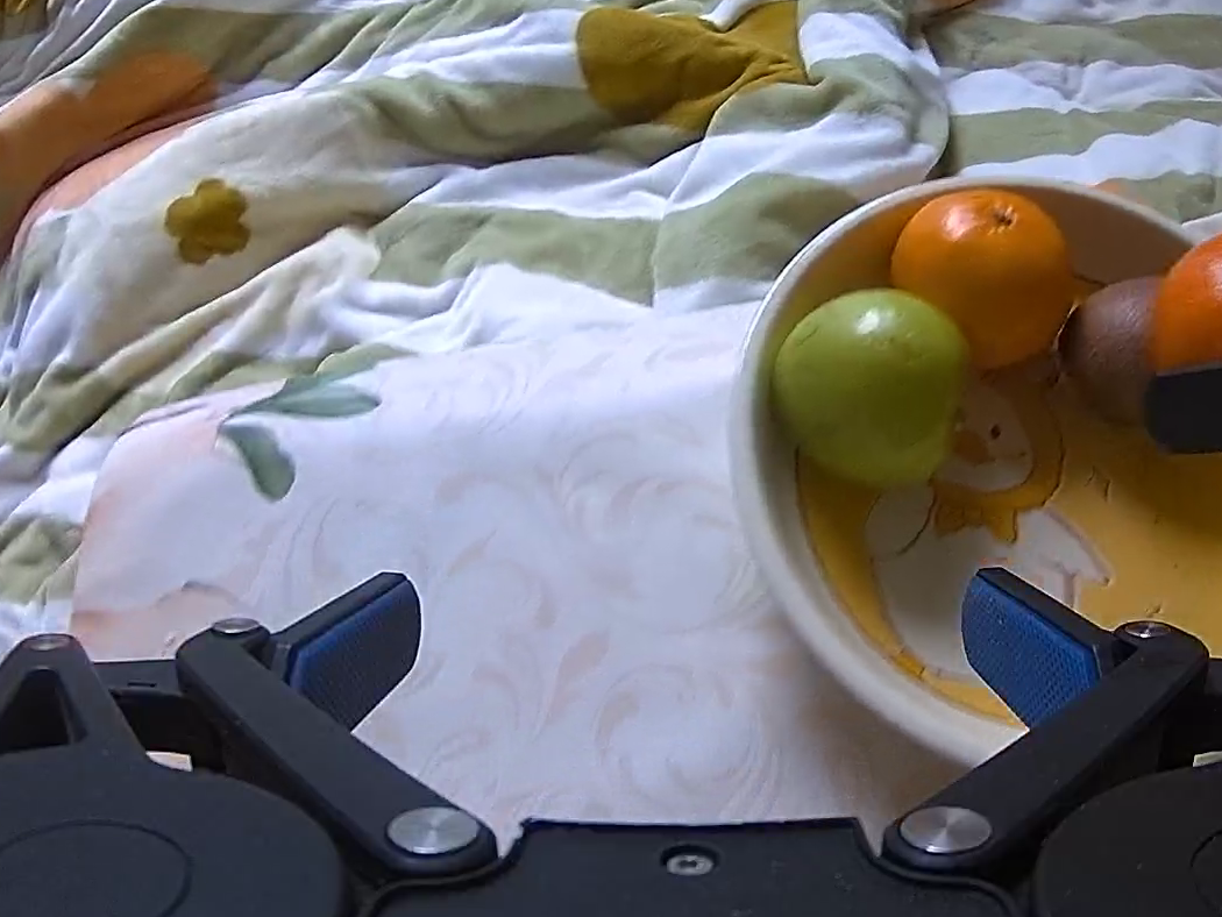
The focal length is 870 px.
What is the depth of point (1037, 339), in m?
0.241
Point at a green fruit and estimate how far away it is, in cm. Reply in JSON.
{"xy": [867, 376], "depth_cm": 21.5}
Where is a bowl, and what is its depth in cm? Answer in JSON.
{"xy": [1127, 528], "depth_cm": 23.3}
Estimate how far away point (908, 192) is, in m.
0.268
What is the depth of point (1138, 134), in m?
0.562
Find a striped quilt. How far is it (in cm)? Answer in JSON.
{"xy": [499, 72], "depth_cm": 58.5}
